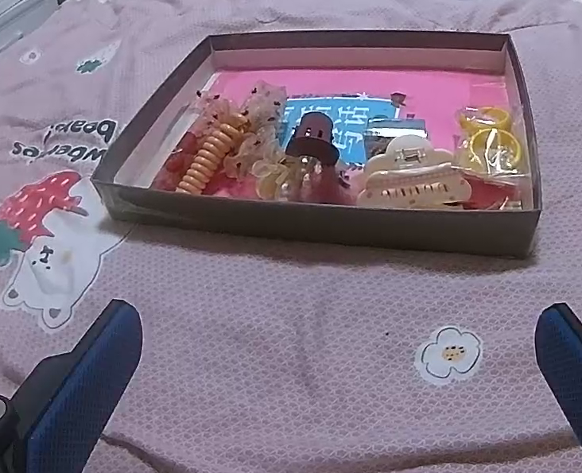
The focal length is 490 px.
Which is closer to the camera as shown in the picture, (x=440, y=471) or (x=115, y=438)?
(x=440, y=471)

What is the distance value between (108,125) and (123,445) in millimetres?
306

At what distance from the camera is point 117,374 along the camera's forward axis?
102 mm

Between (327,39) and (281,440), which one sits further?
(327,39)

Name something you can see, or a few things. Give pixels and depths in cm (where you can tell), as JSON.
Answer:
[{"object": "orange spiral hair tie", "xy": [210, 160]}, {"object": "pink strawberry-and-bear quilt", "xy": [343, 406], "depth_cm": 22.6}]

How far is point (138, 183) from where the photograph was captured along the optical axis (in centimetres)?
38.0

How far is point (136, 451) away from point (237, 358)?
0.248ft

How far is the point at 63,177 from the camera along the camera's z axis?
0.41 metres

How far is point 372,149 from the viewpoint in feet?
1.08

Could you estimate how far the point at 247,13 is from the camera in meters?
0.55

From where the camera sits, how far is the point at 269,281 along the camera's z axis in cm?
29.1

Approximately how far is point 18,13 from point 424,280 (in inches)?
65.26

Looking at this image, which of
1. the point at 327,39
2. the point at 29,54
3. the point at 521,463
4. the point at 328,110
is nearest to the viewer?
the point at 521,463

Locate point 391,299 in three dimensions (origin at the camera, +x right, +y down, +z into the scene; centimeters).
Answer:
(5.5, 3.6, 26.7)

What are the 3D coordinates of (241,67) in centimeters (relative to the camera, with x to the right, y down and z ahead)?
(-5.3, -17.2, 48.0)

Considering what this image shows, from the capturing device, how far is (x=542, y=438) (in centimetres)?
18.7

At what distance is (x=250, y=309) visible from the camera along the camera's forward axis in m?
0.28

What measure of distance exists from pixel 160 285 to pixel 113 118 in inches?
8.69
